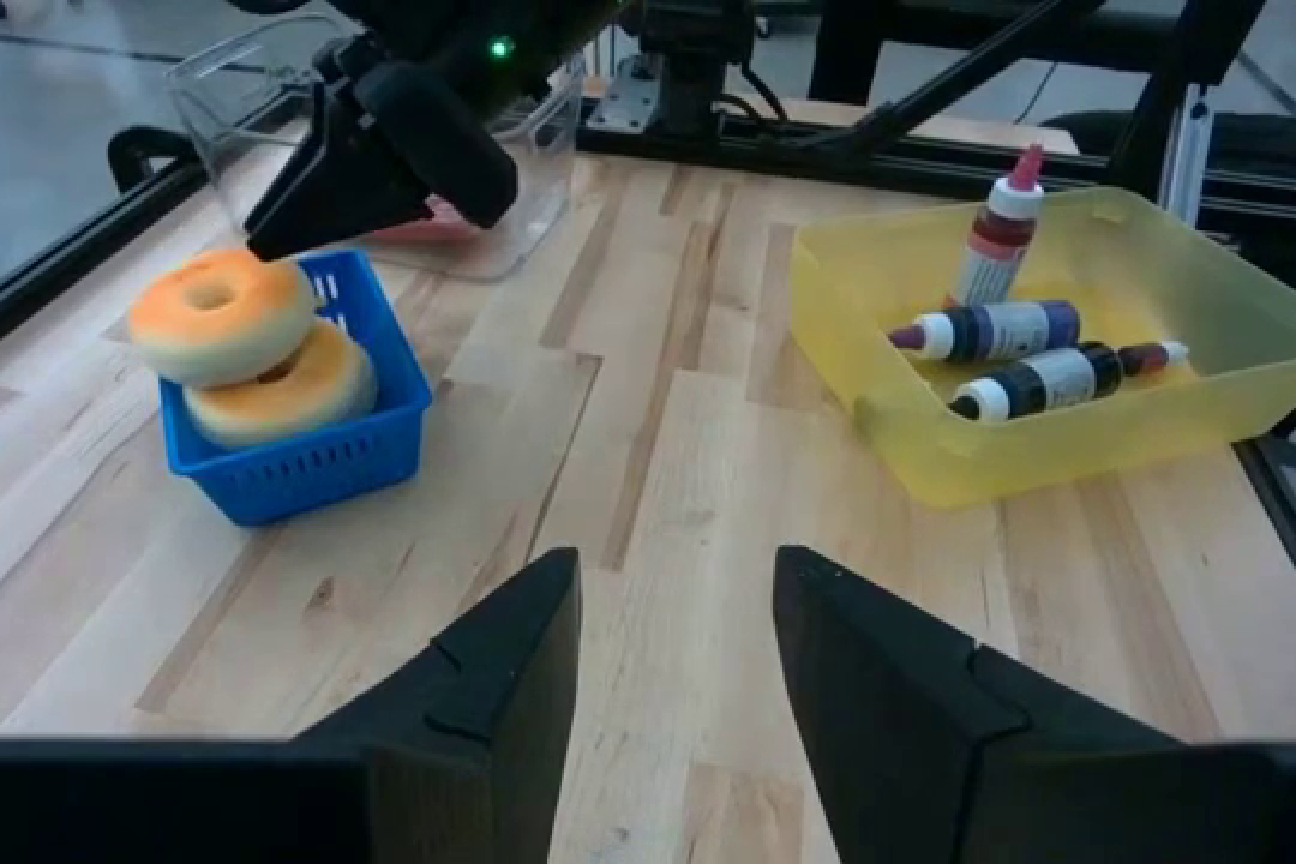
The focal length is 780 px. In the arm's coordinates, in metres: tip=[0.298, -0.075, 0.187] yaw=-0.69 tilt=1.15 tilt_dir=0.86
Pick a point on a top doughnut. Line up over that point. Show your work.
Top doughnut: at (219, 318)
Going straight down, the gripper lands: below the picture
Offset right in the picture ≈ -0.180 m
Offset up in the picture ≈ 0.218 m
Picture right, in the arm's axes = (cos(yaw), sin(yaw)) = (cos(-0.69), sin(-0.69)) = (0.771, -0.637)
Picture up, in the arm's axes = (-sin(yaw), cos(yaw)) = (0.637, 0.771)
Move = offset right × picture right + offset up × picture up = -0.180 × (0.771, -0.637) + 0.218 × (0.637, 0.771) = (0.000, 0.283) m
Goal = tip + move = (0.298, -0.075) + (0.000, 0.283) = (0.298, 0.208) m
Distance to move = √(0.000² + 0.283²) = 0.283 m
Lined up already (within 0.02 m)? 0.283 ≥ 0.02, so no
